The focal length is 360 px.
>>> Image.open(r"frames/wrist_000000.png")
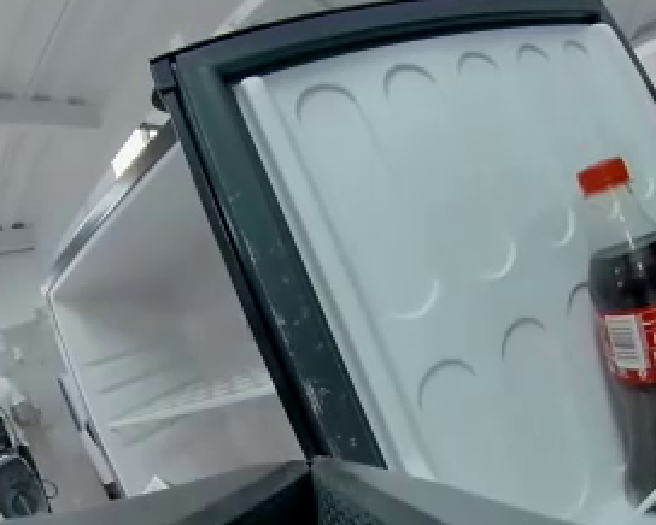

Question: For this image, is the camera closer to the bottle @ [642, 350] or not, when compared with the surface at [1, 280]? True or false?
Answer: true

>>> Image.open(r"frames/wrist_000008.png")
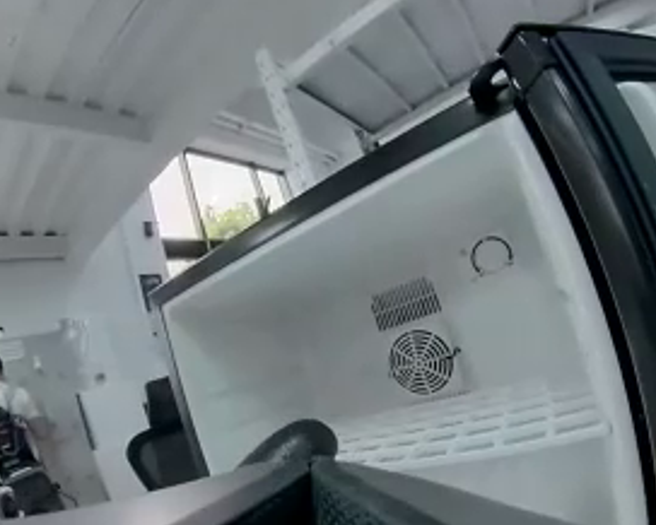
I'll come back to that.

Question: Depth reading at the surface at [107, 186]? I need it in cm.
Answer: 278.7 centimeters

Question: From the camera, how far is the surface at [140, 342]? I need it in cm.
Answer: 340.0 centimeters

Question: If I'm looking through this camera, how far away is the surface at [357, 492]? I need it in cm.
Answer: 8.0 centimeters

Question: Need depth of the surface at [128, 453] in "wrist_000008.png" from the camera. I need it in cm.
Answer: 85.5 centimeters

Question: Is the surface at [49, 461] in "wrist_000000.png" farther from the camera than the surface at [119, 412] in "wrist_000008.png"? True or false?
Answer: false

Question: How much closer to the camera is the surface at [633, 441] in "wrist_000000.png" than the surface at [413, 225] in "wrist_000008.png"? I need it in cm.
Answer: 15.5 centimeters

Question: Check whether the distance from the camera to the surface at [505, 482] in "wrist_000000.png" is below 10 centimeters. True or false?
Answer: false

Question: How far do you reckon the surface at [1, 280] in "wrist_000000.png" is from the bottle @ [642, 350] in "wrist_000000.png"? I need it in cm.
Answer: 413.6 centimeters

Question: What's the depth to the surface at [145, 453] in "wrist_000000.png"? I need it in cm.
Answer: 43.6 centimeters

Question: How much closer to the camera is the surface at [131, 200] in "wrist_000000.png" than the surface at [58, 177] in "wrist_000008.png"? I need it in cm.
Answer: 214.2 centimeters

